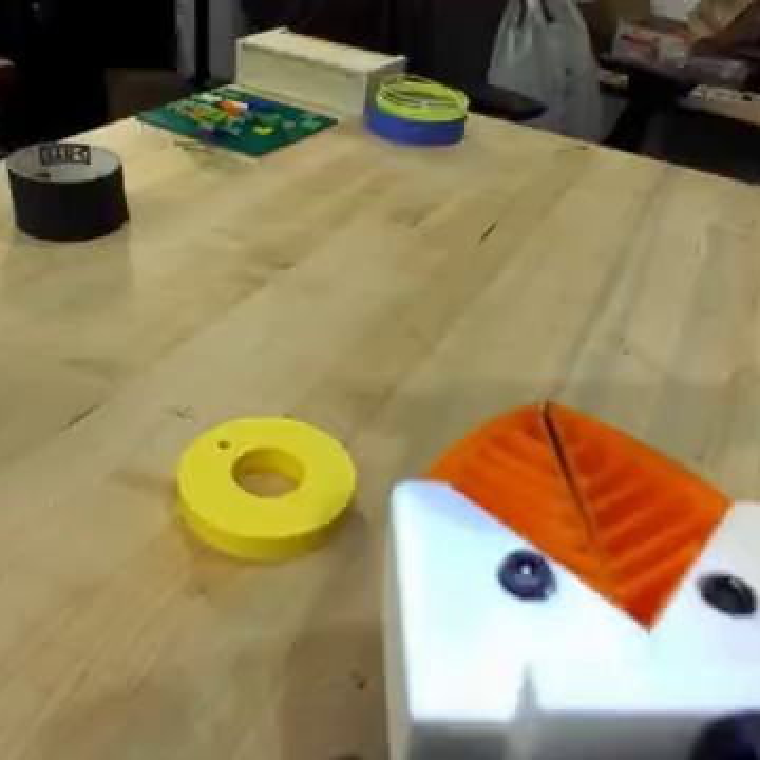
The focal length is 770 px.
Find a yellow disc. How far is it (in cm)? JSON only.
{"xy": [252, 526], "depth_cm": 35.8}
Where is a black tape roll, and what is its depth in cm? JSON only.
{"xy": [64, 176], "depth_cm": 58.5}
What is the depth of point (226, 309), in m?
0.542
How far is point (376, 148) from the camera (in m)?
0.849
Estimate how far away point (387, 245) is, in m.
0.653
